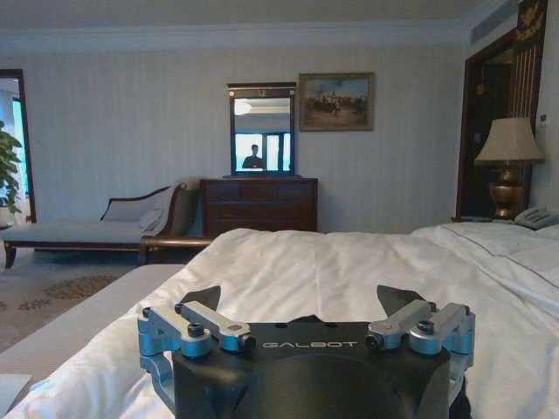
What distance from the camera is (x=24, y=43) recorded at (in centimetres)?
375.6

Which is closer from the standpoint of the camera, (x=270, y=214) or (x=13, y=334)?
(x=13, y=334)

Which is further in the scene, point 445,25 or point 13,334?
point 445,25

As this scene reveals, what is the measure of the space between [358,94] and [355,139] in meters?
0.467

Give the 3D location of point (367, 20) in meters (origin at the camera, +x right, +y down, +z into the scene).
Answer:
(0.894, -1.969, 3.497)

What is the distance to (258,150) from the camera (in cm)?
376.3

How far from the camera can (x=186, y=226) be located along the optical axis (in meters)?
3.566

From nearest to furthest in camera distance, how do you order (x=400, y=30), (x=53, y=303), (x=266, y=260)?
(x=266, y=260)
(x=53, y=303)
(x=400, y=30)

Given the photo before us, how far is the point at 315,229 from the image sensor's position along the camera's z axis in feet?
11.091

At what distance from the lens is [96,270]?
10.667 ft

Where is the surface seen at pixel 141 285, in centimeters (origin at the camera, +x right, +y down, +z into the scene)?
(-61.3, 32.4, 153.0)

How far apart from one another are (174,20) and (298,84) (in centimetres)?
140.4

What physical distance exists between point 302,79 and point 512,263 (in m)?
3.066

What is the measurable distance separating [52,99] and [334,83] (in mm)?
3111

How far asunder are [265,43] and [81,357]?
3685 mm

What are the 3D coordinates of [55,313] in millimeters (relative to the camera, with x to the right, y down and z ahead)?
(-1503, 676, 2296)

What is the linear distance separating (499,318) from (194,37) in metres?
3.826

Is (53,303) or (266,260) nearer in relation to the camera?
(266,260)

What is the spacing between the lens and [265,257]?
1.330 meters

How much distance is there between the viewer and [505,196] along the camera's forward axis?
2.441 m

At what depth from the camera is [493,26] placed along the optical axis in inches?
120.99

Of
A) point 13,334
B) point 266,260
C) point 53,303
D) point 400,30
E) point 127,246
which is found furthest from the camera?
point 400,30

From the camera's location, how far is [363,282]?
1063 millimetres
